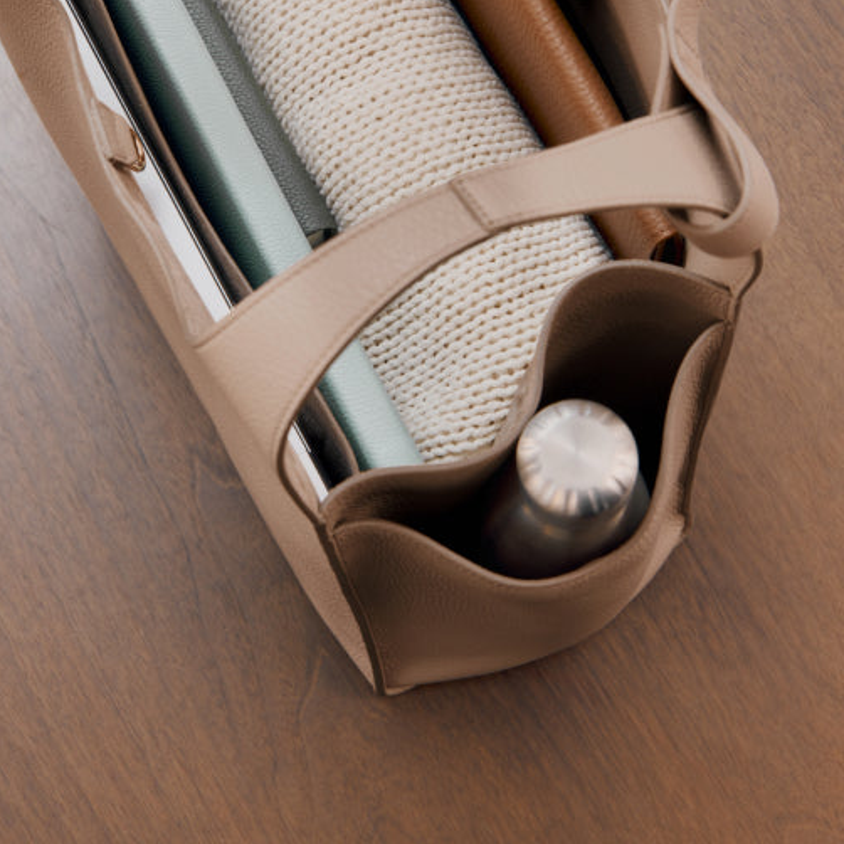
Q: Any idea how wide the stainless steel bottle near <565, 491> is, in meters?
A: ~0.061 m.
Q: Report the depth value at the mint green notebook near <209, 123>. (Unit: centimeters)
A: ~69.5 cm.
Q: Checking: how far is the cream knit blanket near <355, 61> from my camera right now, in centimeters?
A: ~71.0 cm.
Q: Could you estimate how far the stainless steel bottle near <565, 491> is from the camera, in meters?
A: ~0.632 m.
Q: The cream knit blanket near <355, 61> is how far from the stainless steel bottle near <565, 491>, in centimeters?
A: ~17.3 cm.
